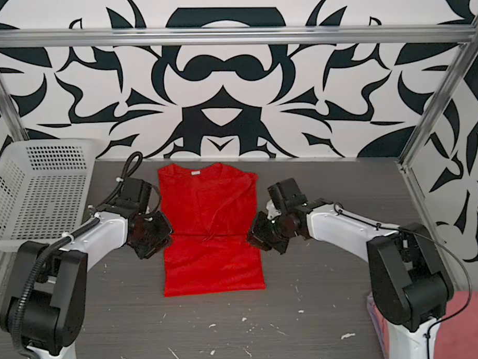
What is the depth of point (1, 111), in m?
1.10
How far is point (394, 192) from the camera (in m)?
1.20
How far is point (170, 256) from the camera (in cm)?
99.9
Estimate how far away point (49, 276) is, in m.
0.56
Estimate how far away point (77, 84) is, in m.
1.08
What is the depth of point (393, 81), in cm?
107.1
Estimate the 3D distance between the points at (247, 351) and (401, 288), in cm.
42.2
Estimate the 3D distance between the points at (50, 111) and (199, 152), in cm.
46.1
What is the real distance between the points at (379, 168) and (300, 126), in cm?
29.2
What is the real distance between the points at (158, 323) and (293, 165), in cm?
66.1
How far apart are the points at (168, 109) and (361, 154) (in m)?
0.63
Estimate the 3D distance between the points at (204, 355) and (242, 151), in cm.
64.7
